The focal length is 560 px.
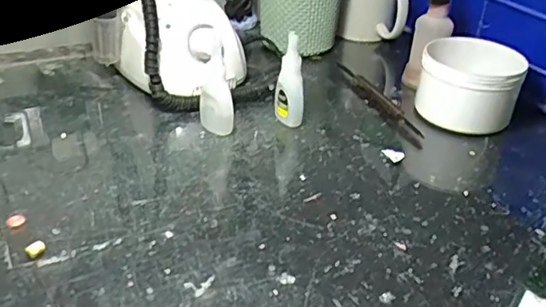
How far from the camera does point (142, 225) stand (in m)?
0.387

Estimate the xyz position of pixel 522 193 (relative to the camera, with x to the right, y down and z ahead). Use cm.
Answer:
(19.5, 3.1, 43.9)

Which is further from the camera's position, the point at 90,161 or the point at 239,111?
the point at 239,111

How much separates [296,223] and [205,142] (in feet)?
0.417

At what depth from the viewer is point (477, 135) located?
51.0 cm

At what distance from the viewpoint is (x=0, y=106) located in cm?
51.5

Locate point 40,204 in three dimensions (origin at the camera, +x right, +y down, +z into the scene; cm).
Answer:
(-16.7, 3.6, 40.2)

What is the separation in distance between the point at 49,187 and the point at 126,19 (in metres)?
0.198

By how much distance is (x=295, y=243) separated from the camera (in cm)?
37.9

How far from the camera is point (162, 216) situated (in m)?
0.397

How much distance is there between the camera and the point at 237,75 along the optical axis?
1.810 feet

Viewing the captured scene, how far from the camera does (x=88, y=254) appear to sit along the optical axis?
0.362 m

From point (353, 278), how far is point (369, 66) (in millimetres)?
390

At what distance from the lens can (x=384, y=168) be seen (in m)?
0.459

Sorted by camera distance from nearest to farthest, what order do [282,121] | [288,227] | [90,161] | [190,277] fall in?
[190,277] < [288,227] < [90,161] < [282,121]

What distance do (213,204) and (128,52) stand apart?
221 millimetres

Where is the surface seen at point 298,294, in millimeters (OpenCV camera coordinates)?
(16, 86, 342)

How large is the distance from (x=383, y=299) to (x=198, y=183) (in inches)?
6.61

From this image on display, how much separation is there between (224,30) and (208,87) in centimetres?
8.8

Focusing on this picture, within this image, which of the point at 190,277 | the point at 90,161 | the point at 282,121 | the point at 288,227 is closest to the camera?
the point at 190,277

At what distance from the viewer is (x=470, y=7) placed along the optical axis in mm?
598

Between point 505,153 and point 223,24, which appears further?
point 223,24
